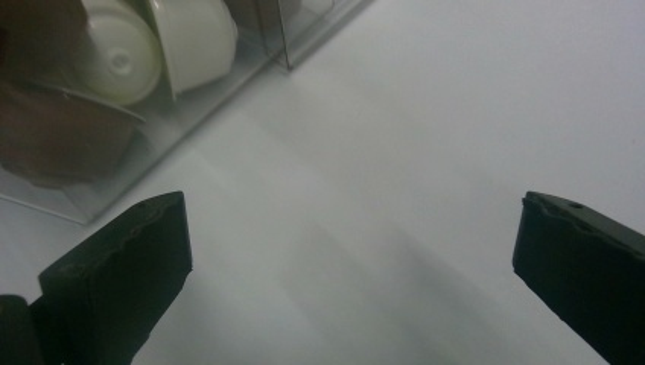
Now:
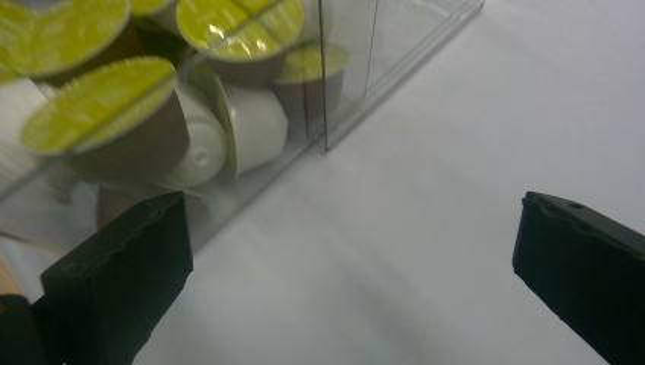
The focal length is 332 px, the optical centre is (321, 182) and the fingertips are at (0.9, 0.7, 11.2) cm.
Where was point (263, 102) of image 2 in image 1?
[203, 3]
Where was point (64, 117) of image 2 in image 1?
out of view
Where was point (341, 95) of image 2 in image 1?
[301, 4]
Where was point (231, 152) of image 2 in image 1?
[164, 64]
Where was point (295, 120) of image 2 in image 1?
[247, 32]
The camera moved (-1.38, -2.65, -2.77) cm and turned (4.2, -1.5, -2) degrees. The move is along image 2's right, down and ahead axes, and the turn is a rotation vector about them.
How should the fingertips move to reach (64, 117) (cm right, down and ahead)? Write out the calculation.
In image 1: out of view, so can't triangulate
Depth ≈ 10.6 cm
Right of the camera = (x - centre x) · depth / focal length = (64 - 321) · 10.6 / 332 = -8.2 cm
Down from the camera = (y - centre y) · depth / focal length = (117 - 182) · 10.6 / 332 = -2.1 cm
Offset = (right, down, depth) - fingertips = (-8.2, -2.1, 10.6) - (0.9, 0.7, 11.2) = (-9.1, -2.8, -0.6) cm
Between the fingers? no
